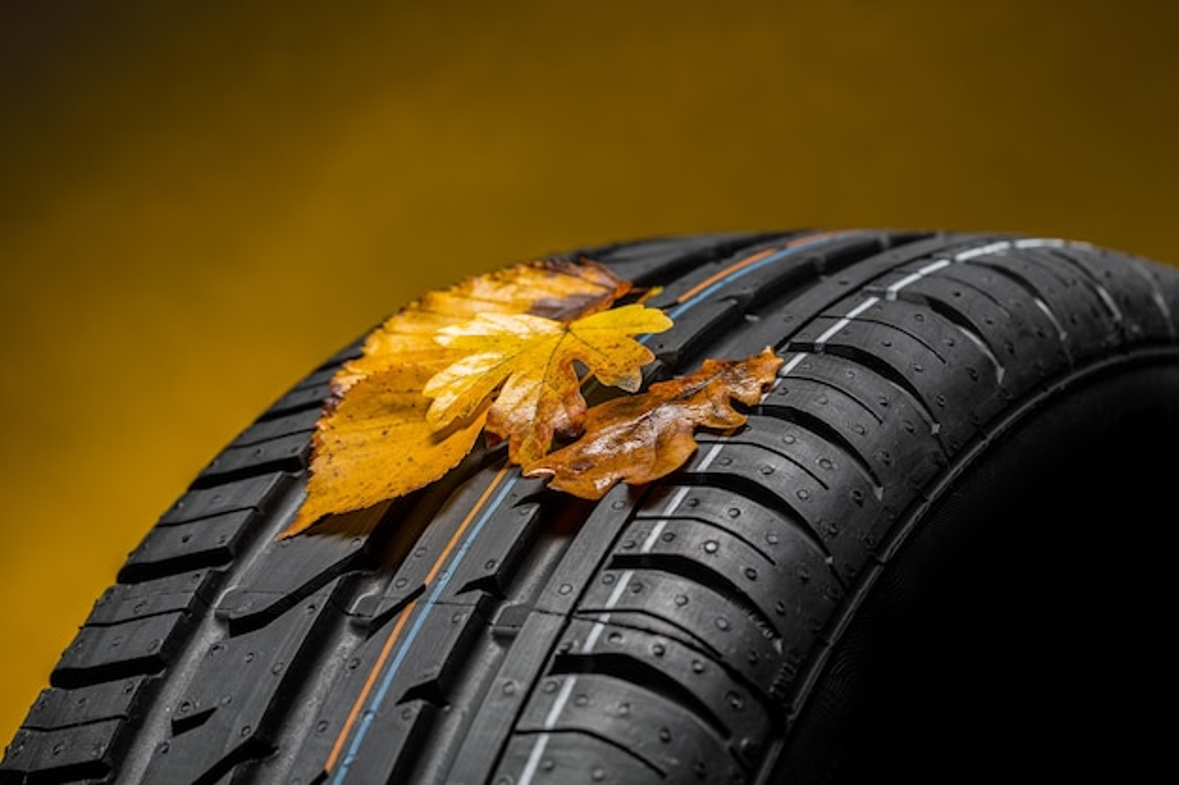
So how far away from us is the point at (549, 528) in this picture? A rough figure will do. Answer in a sentence. The camera is 56 centimeters from the point at (549, 528).
Tell me the distance between the point at (488, 627) and the tread block @ (739, 575). A rough figure will do. Answer in a sentence. It comes to 6 centimeters.
the depth at the tread block @ (739, 575)? A rough figure will do. Tell me briefly. 53 centimeters.
I'd like to know which is nearer the camera: the point at (1074, 285) or the point at (812, 445). Tell me briefly. The point at (812, 445), by the look of it.
Guess how far the point at (488, 627) is from the lens. A rough figure will do. Answer in a sentence. I'd say 54 centimeters.
